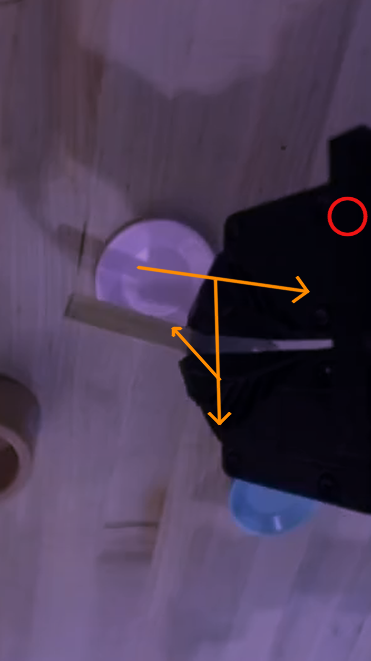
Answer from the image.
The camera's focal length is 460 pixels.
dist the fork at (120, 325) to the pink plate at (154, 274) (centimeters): 11.7
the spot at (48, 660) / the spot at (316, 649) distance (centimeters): 25.7
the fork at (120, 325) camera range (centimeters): 18.4
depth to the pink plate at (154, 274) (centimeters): 29.6
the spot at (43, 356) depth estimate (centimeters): 30.2
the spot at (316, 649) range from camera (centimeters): 44.3
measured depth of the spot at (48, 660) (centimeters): 38.4
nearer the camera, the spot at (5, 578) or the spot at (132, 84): spot at (132, 84)
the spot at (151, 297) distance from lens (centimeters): 30.0
